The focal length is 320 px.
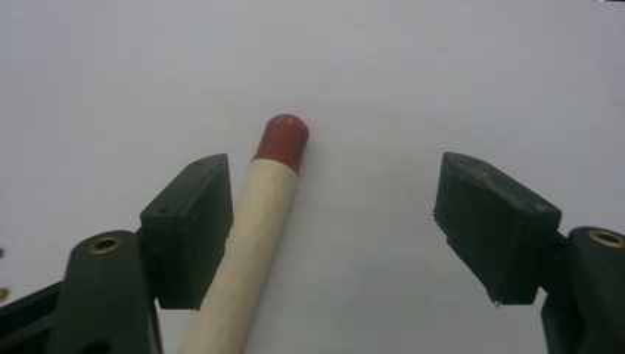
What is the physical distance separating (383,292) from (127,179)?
140 millimetres

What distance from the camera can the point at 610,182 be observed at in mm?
152

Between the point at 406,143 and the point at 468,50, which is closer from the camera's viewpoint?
the point at 406,143

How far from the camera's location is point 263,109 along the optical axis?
0.615 ft

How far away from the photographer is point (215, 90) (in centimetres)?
19.8

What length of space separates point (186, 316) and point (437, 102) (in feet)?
0.551

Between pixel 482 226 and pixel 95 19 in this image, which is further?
pixel 95 19

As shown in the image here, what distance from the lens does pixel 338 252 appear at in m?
0.141

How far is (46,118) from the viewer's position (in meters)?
0.193

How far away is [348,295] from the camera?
0.132 metres

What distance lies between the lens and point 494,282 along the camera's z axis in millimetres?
76

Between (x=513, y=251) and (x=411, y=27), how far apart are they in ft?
0.633

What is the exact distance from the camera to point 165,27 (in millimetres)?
235

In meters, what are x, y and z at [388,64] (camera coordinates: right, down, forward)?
(0.049, -0.072, 0.202)

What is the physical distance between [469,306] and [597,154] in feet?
0.356

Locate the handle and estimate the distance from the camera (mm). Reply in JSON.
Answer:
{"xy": [251, 227], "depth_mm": 135}

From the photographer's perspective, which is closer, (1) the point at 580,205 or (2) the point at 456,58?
(1) the point at 580,205

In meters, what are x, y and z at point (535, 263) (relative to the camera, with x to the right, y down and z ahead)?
(0.050, 0.019, 0.071)
